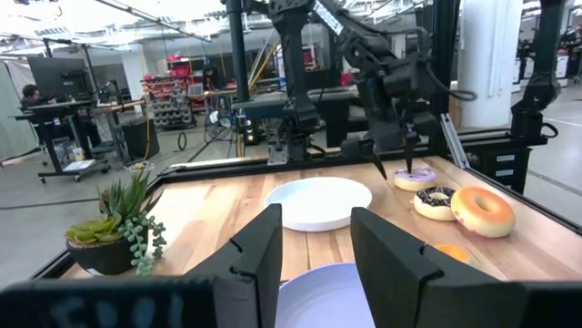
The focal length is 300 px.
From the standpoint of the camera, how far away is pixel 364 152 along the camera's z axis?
57.3cm

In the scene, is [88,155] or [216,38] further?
[216,38]

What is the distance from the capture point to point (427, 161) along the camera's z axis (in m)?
0.728

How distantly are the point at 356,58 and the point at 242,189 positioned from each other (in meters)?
0.360

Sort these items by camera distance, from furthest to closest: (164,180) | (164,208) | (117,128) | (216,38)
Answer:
(216,38) > (117,128) > (164,180) > (164,208)

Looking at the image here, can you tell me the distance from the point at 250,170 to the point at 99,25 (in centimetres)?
473.4

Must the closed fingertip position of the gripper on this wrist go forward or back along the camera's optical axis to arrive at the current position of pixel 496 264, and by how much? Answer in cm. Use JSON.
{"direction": "forward", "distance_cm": 23.5}

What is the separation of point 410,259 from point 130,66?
206.46 inches

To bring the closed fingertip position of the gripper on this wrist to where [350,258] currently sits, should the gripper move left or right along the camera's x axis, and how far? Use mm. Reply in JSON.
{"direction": "right", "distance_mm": 65}

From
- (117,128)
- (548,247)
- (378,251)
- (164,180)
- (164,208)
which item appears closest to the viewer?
(378,251)

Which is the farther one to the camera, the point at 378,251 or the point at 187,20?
the point at 187,20

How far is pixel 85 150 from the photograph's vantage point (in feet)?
11.967

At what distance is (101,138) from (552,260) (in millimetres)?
4669

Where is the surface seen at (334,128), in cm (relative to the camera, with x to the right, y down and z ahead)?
(16.0, -15.9, 116.9)

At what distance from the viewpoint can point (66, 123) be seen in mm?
3538

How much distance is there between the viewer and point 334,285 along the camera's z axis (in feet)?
1.037

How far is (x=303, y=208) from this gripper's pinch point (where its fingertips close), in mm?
424

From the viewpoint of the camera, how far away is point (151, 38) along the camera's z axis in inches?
170.15

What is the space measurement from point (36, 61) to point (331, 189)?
4.275 m

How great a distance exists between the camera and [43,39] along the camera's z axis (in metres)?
4.007

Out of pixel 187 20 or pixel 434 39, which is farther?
pixel 187 20

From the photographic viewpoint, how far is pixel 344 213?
493 millimetres

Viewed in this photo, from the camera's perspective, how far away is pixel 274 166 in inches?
29.96

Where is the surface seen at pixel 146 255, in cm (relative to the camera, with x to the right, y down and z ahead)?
(-21.7, 12.9, 43.3)

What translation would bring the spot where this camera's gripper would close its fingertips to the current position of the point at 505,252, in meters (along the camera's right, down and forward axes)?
(0.253, 0.086, 0.253)

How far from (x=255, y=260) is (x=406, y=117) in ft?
1.704

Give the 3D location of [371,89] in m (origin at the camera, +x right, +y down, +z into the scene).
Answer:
(0.136, -0.137, 0.516)
